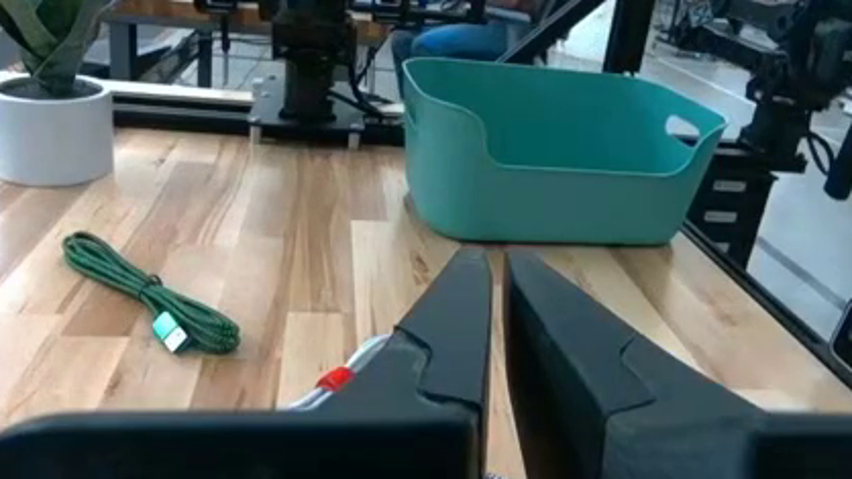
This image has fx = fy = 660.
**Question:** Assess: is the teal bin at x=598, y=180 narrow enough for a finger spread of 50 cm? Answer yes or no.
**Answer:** yes

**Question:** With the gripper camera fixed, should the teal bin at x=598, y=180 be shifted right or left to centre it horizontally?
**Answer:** left

